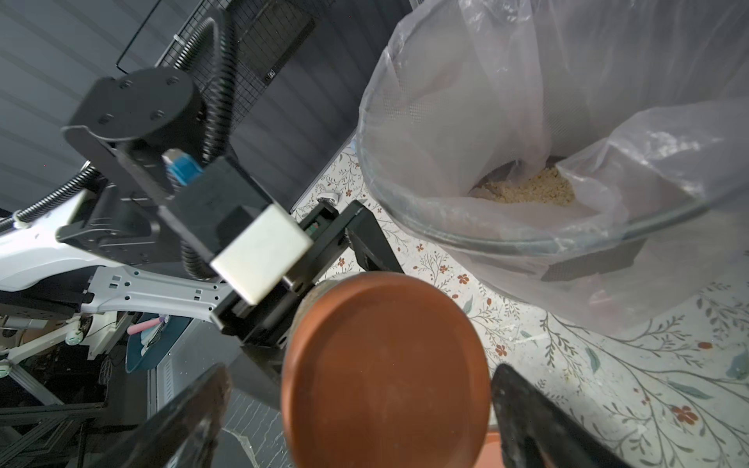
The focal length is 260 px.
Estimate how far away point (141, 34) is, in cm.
45.5
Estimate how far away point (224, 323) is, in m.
0.158
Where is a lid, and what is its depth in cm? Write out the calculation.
Pixel: (386, 381)
Opposite edges: (283, 369), (487, 369)
Apparent span = 487 − 283 = 204 px
Physical span ≈ 7.0 cm
Depth = focal length × physical span / apparent span = 260 × 7.0 / 204 = 8.9 cm
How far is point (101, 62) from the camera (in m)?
0.446
